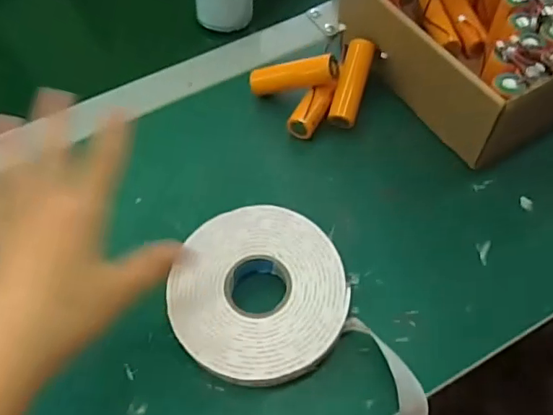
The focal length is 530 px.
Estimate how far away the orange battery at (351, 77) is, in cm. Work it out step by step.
Endpoints: (364, 38), (339, 126)
Real size ≈ 7.4 cm
Size in pixels = √((364 − 339)² + (126 − 38)²) = 91 px
Depth = focal length × real size / size in pixels = 530 × 7.4 / 91 = 43.1 cm
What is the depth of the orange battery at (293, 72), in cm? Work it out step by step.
Endpoints: (249, 84), (338, 67)
Real size ≈ 7.2 cm
Size in pixels = √((338 − 249)² + (84 − 67)²) = 91 px
Depth = focal length × real size / size in pixels = 530 × 7.2 / 91 = 41.9 cm
